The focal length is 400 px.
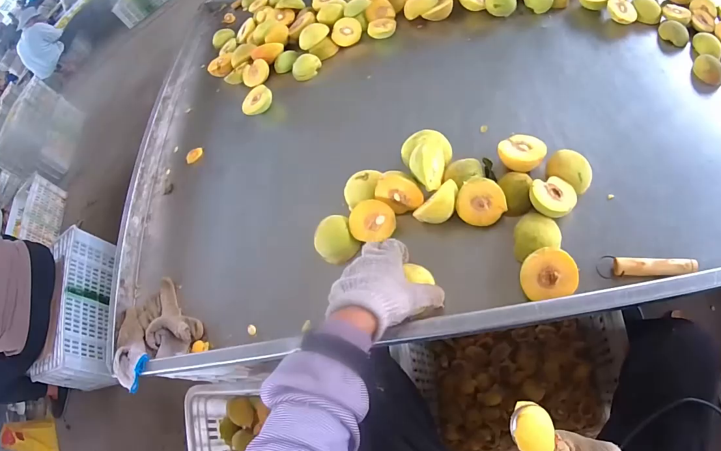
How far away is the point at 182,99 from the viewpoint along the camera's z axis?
0.928 metres

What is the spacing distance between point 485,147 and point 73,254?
136.2cm

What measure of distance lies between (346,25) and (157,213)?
52.8cm

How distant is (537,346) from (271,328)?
51.8cm

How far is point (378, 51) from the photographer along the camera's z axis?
729mm

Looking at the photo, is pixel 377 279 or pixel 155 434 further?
pixel 155 434

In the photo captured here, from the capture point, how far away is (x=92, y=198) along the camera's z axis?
1684 mm

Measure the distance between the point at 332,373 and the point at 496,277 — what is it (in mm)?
270

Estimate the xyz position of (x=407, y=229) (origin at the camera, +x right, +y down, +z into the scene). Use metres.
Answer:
(0.064, 0.005, 0.539)

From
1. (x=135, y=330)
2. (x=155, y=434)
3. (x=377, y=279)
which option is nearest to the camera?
(x=377, y=279)

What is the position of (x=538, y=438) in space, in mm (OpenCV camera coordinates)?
(110, 135, 210)

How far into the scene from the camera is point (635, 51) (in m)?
0.530

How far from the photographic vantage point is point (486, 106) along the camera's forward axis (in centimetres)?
57.9

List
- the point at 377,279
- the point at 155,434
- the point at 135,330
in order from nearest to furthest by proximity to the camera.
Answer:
the point at 377,279
the point at 135,330
the point at 155,434

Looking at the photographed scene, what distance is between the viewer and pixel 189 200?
2.446ft

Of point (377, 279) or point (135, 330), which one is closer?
point (377, 279)

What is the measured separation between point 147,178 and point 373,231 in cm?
58.3

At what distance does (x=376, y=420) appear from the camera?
41.9 centimetres

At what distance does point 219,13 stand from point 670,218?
1.296m

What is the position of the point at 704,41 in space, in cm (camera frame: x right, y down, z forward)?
(59.1, -38.0, 47.1)

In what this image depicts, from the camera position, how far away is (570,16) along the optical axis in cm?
61.0

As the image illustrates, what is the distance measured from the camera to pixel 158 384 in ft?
3.407
